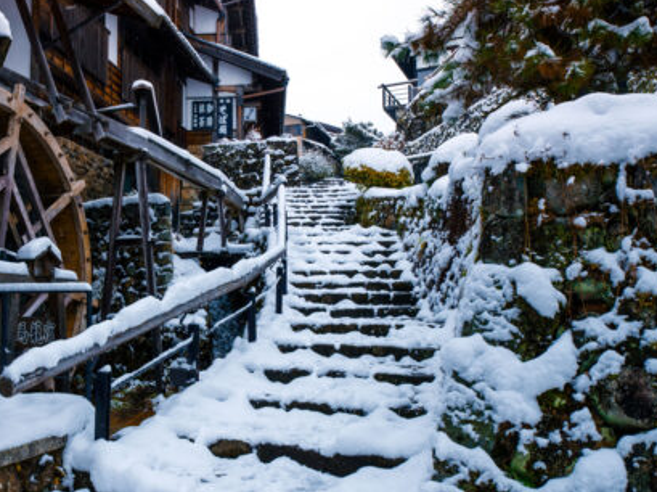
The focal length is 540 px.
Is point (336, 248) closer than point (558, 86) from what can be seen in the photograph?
No

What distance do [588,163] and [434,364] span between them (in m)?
2.11

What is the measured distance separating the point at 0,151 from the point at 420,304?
5385mm

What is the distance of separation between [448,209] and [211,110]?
15.1 meters

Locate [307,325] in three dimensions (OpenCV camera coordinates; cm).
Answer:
(-26, 86, 569)

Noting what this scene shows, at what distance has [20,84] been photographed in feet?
20.6

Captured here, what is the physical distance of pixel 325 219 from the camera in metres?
11.1

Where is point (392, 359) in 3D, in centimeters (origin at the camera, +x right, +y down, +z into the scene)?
(54, 103, 489)

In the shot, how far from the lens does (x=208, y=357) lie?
8.15 meters

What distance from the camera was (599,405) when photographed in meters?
2.89

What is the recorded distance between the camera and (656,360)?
2905mm

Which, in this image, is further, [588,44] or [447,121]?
[447,121]

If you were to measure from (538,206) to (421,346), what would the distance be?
2031 mm

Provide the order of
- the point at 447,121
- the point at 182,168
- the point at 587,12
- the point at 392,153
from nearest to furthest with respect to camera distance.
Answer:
the point at 587,12, the point at 447,121, the point at 182,168, the point at 392,153

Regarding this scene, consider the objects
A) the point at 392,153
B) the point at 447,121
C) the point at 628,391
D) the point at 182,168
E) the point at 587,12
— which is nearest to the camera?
the point at 628,391

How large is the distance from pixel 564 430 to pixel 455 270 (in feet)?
7.59

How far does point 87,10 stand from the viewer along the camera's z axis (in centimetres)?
969

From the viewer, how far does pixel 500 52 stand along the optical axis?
4.55 meters

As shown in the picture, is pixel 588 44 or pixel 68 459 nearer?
pixel 68 459

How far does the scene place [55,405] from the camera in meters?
3.38

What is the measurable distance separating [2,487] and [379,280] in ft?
15.7

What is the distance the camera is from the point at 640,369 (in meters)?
2.90

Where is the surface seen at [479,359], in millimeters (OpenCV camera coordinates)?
(823, 647, 3138)
